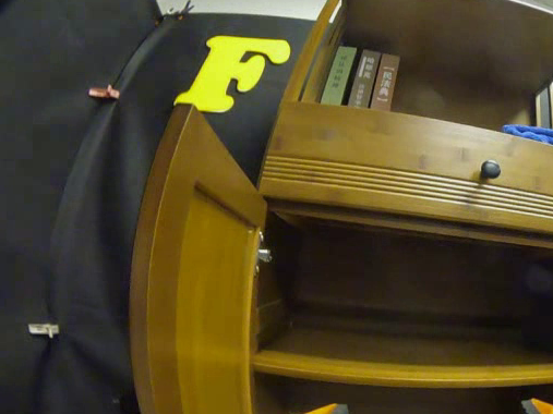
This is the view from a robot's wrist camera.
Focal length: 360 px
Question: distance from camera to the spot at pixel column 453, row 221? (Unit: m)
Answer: Roughly 0.386 m

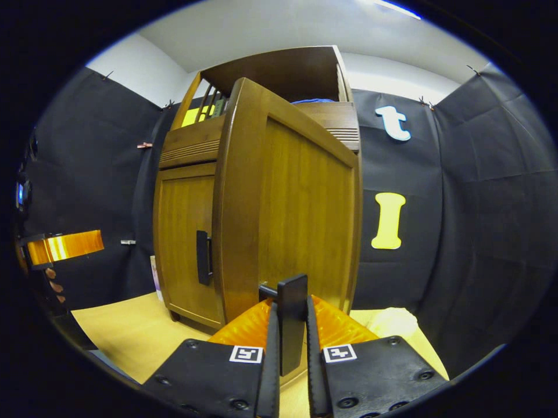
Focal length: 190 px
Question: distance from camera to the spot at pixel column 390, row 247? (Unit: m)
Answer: Roughly 0.840 m

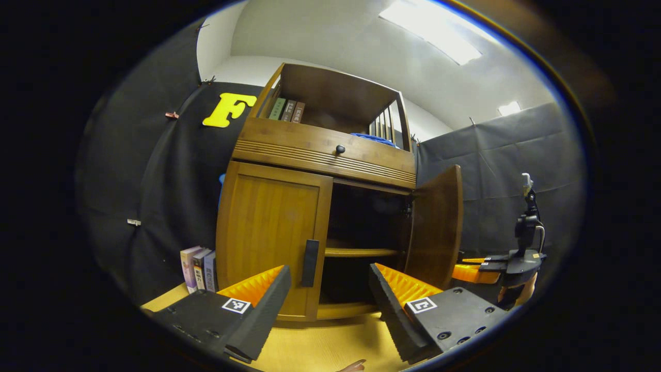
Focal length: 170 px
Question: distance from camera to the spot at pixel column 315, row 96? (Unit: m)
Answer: Roughly 0.772 m

